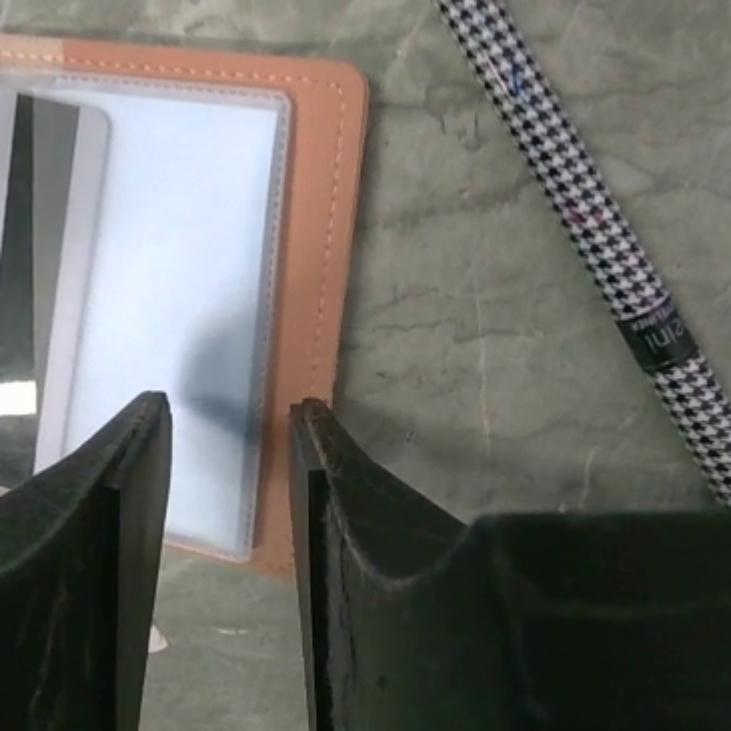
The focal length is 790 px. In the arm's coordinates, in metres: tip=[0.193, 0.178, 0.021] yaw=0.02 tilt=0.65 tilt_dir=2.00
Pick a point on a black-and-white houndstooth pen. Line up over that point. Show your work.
Black-and-white houndstooth pen: pixel (659, 341)
Spot straight below the gripper: (259, 384)
Gap right in the image ≈ 0.070 m
Gap up in the image ≈ 0.018 m
Image right, in the arm's axes = (cos(yaw), sin(yaw)) = (cos(0.02), sin(0.02)) = (1.000, 0.020)
Image up, in the arm's axes = (-sin(yaw), cos(yaw)) = (-0.020, 1.000)
Move = gap right × image right + gap up × image up = 0.070 × (1.000, 0.020) + 0.018 × (-0.020, 1.000) = (0.070, 0.019) m
Goal = tip + move = (0.193, 0.178) + (0.070, 0.019) = (0.263, 0.197) m
Length of the move = √(0.070² + 0.019²) = 0.073 m
Lined up already (within 0.02 m)? 0.073 ≥ 0.02, so no
